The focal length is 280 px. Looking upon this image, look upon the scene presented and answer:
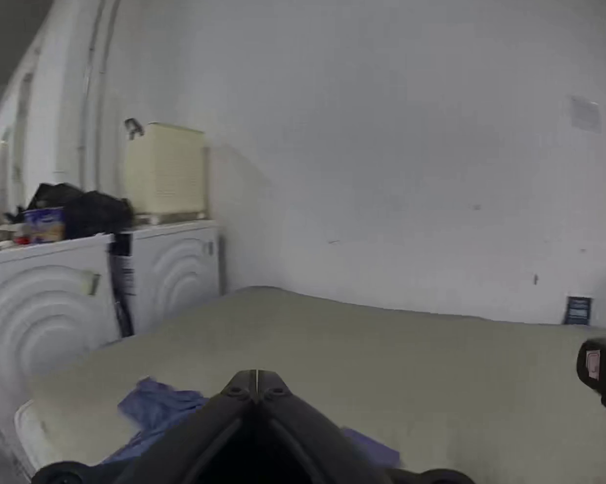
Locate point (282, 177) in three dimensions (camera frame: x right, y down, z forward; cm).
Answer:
(-9.5, -32.5, 135.9)

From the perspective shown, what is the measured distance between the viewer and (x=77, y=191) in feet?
2.423

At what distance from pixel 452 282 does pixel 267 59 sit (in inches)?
56.30

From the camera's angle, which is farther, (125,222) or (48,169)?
(48,169)

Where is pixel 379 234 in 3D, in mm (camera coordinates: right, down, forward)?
(345, -35, 1221)

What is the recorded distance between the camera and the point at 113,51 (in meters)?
1.345

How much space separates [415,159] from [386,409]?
0.992 m

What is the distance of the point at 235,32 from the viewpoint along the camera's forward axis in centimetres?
133.2

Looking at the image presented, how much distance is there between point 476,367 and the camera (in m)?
0.649

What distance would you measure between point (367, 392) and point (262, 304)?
2.144 ft

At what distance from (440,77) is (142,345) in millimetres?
1568

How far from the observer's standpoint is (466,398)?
522mm

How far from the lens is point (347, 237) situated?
127.6 cm

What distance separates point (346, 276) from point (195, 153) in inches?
39.06

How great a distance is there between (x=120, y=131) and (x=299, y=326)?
174.3cm

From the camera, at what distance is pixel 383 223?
1213 millimetres

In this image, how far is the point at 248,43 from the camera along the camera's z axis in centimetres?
132.1

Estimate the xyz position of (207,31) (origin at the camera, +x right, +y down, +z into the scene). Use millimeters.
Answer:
(-555, -1384, 1395)

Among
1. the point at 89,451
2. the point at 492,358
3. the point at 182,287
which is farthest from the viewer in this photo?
the point at 182,287

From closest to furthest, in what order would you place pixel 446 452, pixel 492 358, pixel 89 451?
1. pixel 89 451
2. pixel 446 452
3. pixel 492 358

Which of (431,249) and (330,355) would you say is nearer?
(330,355)

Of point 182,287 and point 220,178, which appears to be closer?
point 182,287

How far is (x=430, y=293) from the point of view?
3.787ft
